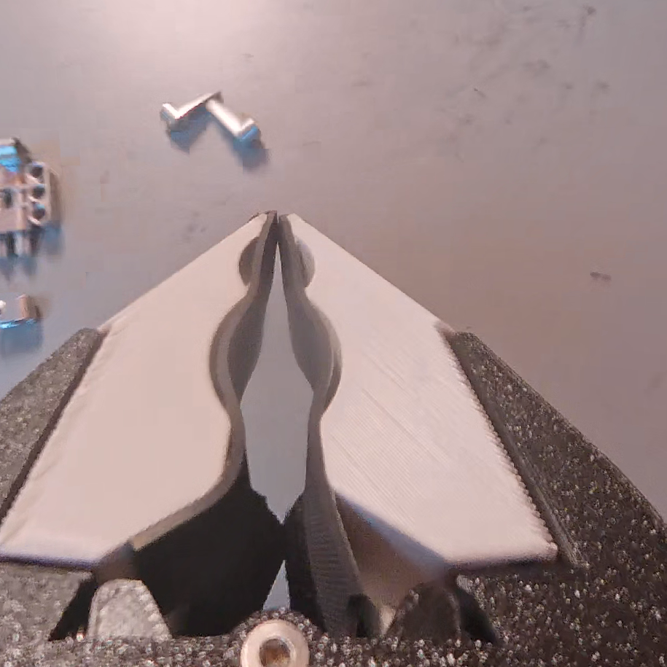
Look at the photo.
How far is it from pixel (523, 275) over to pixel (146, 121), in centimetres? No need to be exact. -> Just about 14 centimetres.
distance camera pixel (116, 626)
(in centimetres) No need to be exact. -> Roughly 6 centimetres.
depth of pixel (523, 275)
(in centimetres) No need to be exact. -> About 19 centimetres from the camera.
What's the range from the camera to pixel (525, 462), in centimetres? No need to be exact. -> Looks like 8 centimetres.
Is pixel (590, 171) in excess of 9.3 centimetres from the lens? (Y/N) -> Y
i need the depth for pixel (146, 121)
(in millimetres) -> Close to 203 millimetres.
